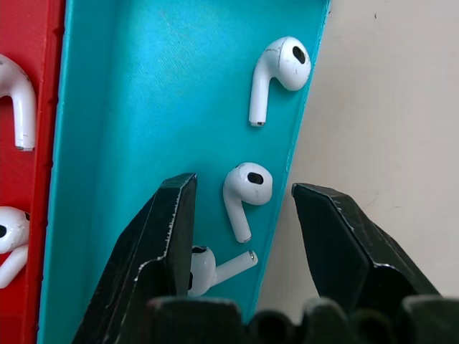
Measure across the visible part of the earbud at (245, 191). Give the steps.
Physical span ~ 2.4 cm
Opposite edges: (231, 222), (259, 165)
Span in the image = sqrt((259 - 231)**2 + (222 - 165)**2) = 64 px
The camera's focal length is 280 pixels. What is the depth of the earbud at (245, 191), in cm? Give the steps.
Depth = focal length * physical span / span in the image = 280 * 2.4 / 64 = 10.5 cm
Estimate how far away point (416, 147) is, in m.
0.116
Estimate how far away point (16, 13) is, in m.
0.089
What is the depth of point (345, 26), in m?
0.105
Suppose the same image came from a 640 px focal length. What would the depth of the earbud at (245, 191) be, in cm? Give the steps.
Depth = focal length * physical span / span in the image = 640 * 2.4 / 64 = 24.0 cm
